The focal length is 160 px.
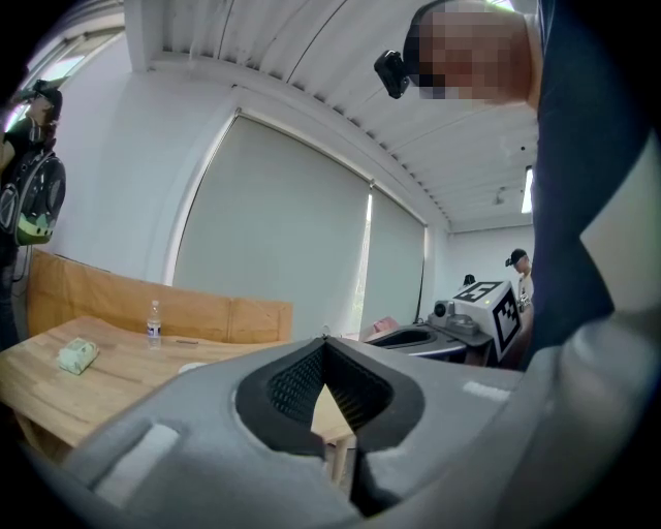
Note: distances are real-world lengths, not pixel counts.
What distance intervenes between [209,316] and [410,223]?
308.9 cm

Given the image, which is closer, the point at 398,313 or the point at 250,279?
the point at 250,279

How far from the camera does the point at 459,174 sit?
183.4 centimetres

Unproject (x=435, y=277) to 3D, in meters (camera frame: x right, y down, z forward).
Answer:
(2.101, 0.282, 2.762)

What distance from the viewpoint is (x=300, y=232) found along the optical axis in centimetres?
141.2

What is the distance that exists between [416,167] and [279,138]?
2.011m

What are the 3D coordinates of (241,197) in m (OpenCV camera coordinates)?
(-0.719, -0.531, 1.108)

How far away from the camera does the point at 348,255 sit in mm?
1751

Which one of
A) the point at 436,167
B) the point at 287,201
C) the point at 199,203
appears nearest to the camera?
the point at 199,203

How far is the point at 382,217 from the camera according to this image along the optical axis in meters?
2.155

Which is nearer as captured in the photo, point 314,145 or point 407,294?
point 314,145

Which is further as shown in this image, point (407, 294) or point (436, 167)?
point (407, 294)

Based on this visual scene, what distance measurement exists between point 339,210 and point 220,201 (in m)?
1.177

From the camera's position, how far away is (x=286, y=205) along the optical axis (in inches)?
52.79

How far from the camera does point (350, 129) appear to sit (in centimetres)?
152.4

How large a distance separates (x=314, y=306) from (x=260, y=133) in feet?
5.842

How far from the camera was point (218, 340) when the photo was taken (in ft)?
2.515

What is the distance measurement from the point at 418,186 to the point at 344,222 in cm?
182.9

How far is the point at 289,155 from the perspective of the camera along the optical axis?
1.358 meters

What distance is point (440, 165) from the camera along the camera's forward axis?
71.96 inches

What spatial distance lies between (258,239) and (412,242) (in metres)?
2.581

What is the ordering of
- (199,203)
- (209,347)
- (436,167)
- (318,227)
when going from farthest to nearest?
1. (436,167)
2. (318,227)
3. (199,203)
4. (209,347)

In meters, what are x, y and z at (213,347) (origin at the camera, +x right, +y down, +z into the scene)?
(-0.632, 0.458, 0.666)
